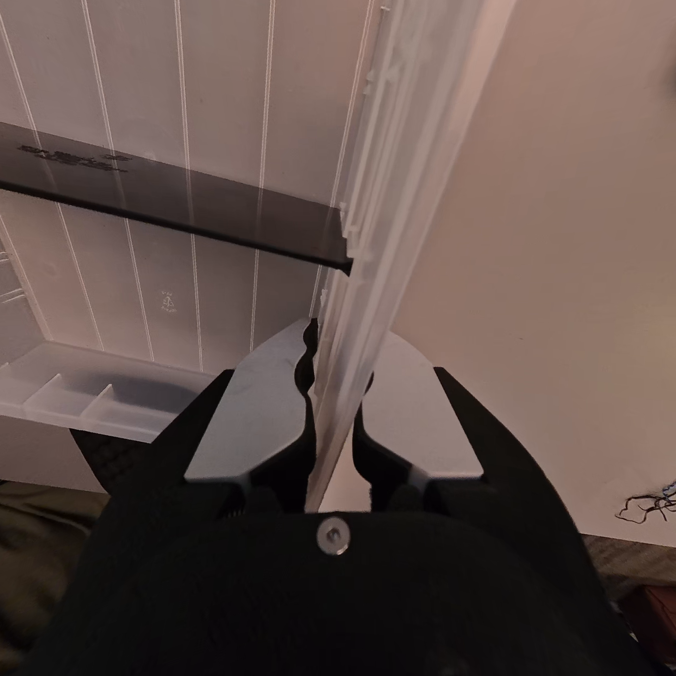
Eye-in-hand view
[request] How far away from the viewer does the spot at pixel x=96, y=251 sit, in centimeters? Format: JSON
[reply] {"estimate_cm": 16.0}
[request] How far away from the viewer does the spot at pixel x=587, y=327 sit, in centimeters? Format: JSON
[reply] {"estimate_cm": 16.7}
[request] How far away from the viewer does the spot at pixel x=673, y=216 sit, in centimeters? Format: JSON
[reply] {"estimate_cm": 13.2}
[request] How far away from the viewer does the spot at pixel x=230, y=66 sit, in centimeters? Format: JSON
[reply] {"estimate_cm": 11.3}
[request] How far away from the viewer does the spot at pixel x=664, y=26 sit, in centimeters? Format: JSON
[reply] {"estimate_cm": 10.0}
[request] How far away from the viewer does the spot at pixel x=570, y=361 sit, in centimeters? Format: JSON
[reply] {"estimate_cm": 18.1}
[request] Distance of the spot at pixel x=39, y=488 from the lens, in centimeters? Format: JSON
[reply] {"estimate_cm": 37.9}
